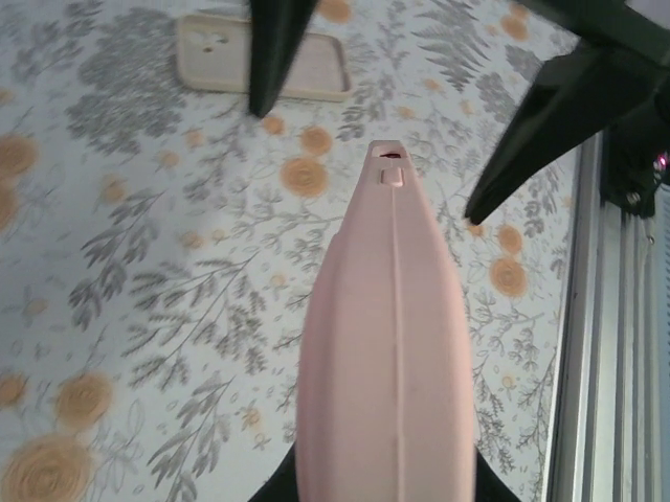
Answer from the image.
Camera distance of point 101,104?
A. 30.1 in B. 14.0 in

B.

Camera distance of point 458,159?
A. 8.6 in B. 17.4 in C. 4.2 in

B.

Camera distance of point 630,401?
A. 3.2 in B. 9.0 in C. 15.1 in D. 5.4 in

C.

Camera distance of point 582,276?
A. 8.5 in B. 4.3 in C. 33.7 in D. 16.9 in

D.

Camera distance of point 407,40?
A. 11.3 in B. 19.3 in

B.

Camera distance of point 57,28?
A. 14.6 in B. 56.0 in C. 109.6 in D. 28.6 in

A.

